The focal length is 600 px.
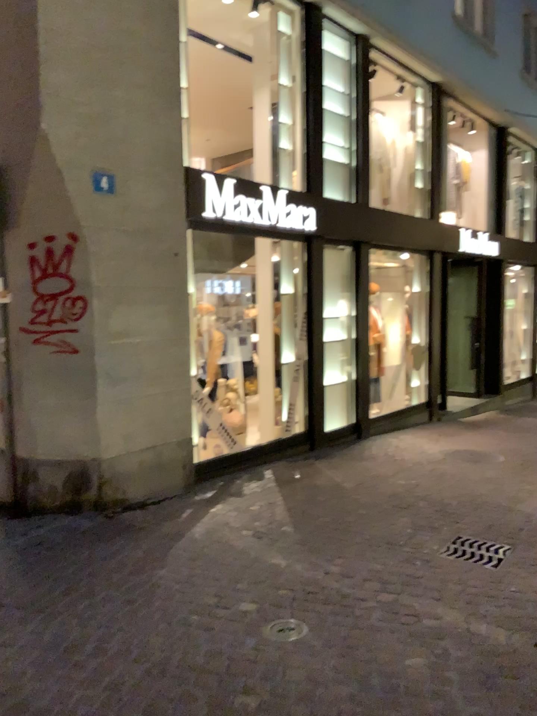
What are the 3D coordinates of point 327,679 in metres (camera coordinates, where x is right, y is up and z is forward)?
(0.24, -1.34, 2.42)

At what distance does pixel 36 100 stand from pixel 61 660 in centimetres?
364

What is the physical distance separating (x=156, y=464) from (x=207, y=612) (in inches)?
83.9

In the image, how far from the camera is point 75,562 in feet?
11.7

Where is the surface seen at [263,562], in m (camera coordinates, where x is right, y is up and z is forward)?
(-0.03, -1.29, 3.62)

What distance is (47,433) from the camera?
462 cm

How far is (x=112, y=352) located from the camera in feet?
15.2

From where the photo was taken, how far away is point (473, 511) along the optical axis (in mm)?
4660

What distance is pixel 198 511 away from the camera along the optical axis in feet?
14.9

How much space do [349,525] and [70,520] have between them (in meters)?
2.03

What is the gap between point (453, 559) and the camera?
371 centimetres

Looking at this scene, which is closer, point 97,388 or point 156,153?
point 97,388

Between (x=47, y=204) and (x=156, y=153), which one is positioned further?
(x=156, y=153)

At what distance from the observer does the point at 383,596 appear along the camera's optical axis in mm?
3174

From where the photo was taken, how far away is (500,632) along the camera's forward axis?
111 inches

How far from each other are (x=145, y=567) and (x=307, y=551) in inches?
40.2

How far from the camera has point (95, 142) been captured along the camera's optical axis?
14.6 feet

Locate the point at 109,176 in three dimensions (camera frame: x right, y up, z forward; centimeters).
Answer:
(-121, 133, 456)

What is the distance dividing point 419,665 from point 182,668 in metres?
1.00

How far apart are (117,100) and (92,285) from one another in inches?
56.9
